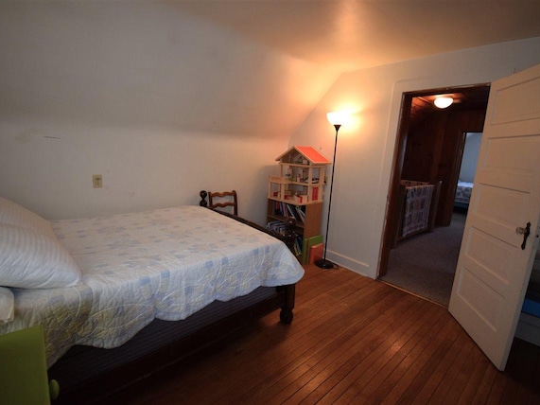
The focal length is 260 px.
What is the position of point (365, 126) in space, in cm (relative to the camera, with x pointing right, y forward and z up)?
(107, 296, 85)

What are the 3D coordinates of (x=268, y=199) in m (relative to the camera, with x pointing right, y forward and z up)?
(-0.03, 3.68, 0.05)

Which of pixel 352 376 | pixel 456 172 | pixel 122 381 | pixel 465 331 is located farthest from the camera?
pixel 456 172

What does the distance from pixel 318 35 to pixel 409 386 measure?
257 cm

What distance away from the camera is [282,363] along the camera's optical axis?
1.75 metres

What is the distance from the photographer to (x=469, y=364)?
1847 mm

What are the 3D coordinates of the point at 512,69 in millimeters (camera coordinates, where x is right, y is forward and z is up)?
(1902, 2101, 1045)

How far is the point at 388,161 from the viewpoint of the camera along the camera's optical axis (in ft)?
9.19

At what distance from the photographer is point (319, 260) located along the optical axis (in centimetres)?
333

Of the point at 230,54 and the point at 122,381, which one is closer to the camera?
the point at 122,381

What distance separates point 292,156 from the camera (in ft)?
11.4

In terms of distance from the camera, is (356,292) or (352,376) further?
(356,292)

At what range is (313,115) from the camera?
3.54m

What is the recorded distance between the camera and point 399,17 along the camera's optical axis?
181 cm

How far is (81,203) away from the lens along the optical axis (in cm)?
240

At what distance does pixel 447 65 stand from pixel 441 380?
251 centimetres

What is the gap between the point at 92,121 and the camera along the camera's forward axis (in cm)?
232

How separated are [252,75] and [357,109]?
126 cm

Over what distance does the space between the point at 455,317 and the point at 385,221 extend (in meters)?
1.04

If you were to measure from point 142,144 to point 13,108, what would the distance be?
0.96m

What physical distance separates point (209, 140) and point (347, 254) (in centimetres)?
219

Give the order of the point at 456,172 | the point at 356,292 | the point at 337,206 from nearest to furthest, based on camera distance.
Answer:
the point at 356,292 < the point at 337,206 < the point at 456,172
